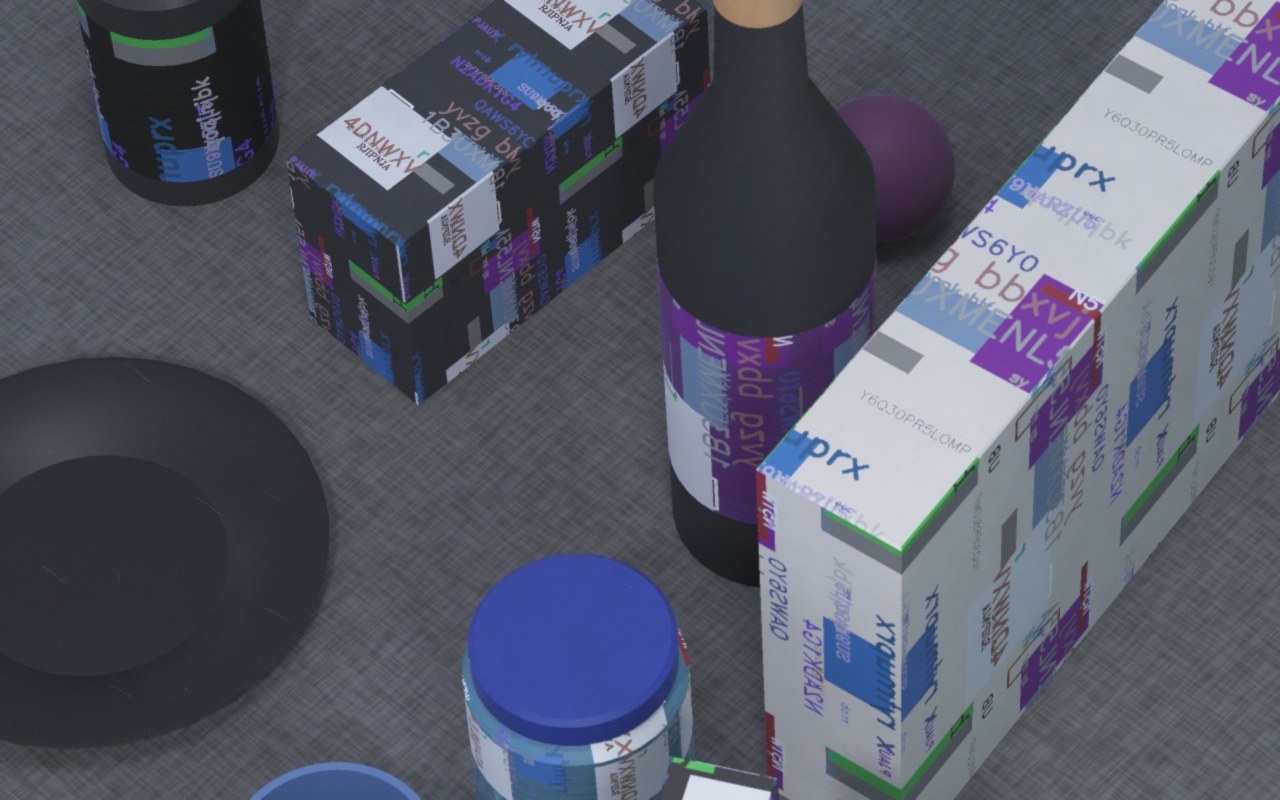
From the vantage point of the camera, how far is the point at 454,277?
1.832 m

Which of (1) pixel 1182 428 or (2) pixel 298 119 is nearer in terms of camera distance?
(1) pixel 1182 428

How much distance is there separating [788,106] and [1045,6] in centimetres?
36.7

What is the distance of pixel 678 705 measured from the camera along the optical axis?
5.368 feet

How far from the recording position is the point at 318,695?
1790 mm

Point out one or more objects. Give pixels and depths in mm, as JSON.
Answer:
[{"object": "box", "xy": [491, 176], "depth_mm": 1810}]

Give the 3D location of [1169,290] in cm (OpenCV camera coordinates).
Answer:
(18.1, -3.7, 168.7)

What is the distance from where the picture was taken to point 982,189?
1.920 metres

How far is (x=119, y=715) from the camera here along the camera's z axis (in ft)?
5.818

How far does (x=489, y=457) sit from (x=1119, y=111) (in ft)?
0.980

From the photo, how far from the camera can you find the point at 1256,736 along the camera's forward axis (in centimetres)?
176.3

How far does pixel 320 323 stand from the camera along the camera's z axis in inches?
74.41

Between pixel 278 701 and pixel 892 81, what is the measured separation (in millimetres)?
369

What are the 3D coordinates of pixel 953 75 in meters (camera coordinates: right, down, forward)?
(0.124, -0.128, 1.956)

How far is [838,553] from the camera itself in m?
1.610

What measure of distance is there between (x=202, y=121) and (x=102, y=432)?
0.423ft

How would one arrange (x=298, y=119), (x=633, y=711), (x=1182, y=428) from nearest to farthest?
(x=633, y=711), (x=1182, y=428), (x=298, y=119)
